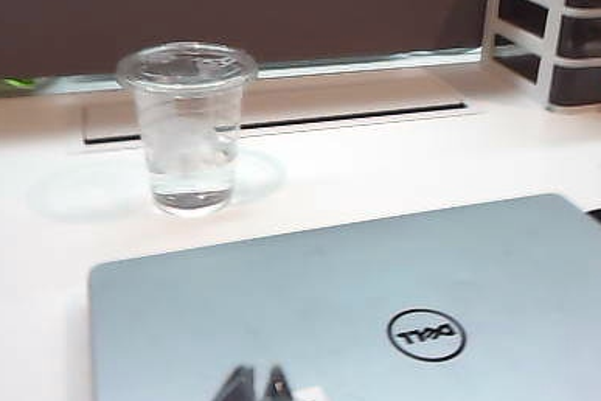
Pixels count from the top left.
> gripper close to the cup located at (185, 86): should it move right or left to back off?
right
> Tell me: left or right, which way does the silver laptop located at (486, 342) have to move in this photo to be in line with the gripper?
left
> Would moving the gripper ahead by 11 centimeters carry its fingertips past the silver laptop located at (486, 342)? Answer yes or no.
No.
